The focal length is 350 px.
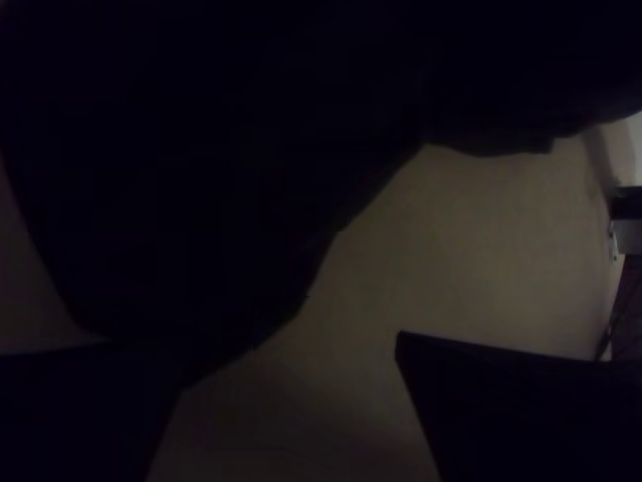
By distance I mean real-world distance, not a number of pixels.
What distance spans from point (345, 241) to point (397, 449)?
107 mm

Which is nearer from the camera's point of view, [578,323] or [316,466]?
[316,466]

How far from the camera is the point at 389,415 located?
0.14 m

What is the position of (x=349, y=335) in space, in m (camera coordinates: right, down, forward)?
(0.011, 0.036, 0.128)

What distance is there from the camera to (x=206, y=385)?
104 mm

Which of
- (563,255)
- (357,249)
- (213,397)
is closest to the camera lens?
(213,397)

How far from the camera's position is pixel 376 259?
0.436 ft

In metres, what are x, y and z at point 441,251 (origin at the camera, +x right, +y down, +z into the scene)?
(0.054, 0.004, 0.149)

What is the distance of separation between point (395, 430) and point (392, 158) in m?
0.12

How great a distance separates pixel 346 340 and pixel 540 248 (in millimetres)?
154

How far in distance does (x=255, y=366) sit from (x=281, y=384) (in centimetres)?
1.3

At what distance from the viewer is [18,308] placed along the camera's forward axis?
75mm

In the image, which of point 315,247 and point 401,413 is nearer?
point 315,247

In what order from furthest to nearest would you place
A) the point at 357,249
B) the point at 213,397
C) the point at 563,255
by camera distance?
the point at 563,255 → the point at 357,249 → the point at 213,397

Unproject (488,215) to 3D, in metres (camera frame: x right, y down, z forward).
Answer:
(0.087, -0.013, 0.165)

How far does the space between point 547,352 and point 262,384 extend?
0.22m

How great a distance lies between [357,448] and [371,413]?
1.8 centimetres

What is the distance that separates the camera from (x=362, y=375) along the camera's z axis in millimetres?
132

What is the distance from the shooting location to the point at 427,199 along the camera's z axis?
0.474 ft

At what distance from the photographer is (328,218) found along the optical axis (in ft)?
0.40

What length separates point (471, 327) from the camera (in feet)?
0.53

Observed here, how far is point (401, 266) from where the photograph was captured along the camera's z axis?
139 millimetres

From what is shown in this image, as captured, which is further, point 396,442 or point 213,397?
point 396,442
